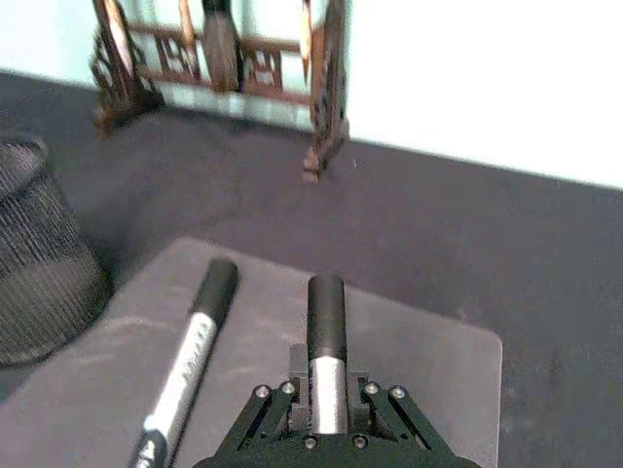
How far into the scene is the surface at <527, 442>, counting from the camera?
17.6 centimetres
Judging by depth only, is the surface at <531, 306> nearer to the viewer than the surface at <424, 136>? (yes/no)
yes
How far away from the viewer does the surface at <257, 214> sit?
31.0 centimetres
From where this photo was taken, how far away is the surface at <433, 124>?
37.4 centimetres
dist the surface at <216, 399> to the surface at <433, 124>?
31.3 centimetres
what's the real distance the surface at <531, 306> to the surface at <424, 136>
20.7 centimetres
the depth at the surface at <241, 337>?
21.9 centimetres
Taking depth into account, what's the distance between the surface at <527, 442> and the surface at <241, 337>?
15.0 centimetres
